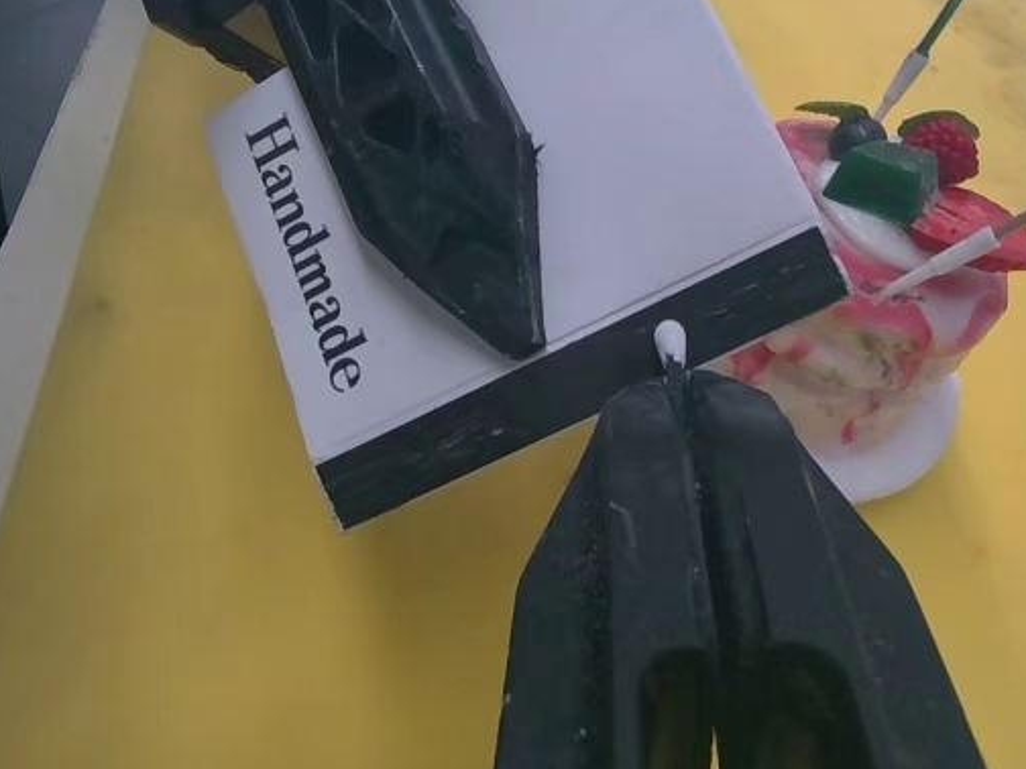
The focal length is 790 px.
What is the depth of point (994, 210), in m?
0.20
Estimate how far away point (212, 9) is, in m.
0.12
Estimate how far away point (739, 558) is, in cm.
6.6
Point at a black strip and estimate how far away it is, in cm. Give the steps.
Pixel: (778, 287)
Edge pixels: (330, 500), (832, 261)
Span in the image = sqrt((832 - 330)^2 + (500 - 261)^2) = 556 px
Real span: about 7.7 cm
Depth = focal length * real span / span in the image = 790 * 7.7 / 556 = 10.9 cm
